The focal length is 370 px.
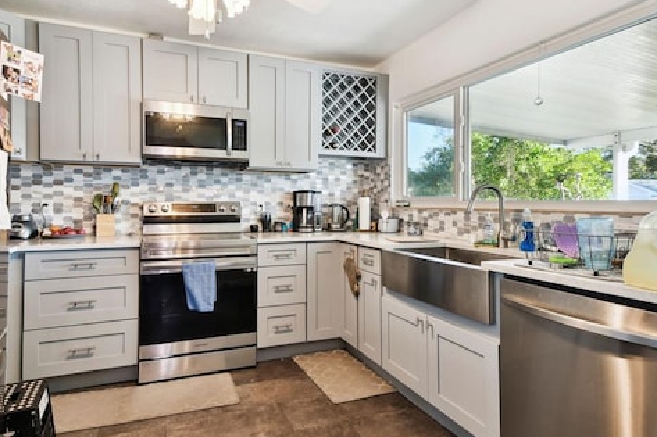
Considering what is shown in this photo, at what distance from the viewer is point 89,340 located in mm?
2280

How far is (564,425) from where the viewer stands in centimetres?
135

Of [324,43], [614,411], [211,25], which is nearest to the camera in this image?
[614,411]

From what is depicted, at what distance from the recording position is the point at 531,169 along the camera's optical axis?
7.52 ft

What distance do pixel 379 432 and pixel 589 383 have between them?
1084 millimetres

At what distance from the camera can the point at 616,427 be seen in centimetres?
120

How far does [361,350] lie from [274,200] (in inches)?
58.7

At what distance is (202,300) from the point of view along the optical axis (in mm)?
2434

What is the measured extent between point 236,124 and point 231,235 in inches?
34.4

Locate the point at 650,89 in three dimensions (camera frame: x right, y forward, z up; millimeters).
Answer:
(1467, 1778, 598)

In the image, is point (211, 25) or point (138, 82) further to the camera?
point (138, 82)

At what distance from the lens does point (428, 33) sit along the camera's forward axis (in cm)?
286

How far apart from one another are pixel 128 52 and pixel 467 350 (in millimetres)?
2889

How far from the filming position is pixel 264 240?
2.70m

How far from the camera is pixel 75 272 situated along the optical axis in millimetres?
2222

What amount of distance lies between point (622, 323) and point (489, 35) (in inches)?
74.5

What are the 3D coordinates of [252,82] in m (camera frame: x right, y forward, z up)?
(-0.64, 2.96, 1.12)

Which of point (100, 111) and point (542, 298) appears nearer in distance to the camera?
point (542, 298)

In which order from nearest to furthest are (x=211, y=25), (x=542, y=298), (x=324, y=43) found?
1. (x=542, y=298)
2. (x=211, y=25)
3. (x=324, y=43)

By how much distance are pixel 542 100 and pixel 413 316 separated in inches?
58.0

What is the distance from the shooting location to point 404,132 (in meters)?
3.36

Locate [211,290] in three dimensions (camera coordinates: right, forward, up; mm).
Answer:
(-786, 2465, -476)

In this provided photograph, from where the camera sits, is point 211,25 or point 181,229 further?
point 181,229
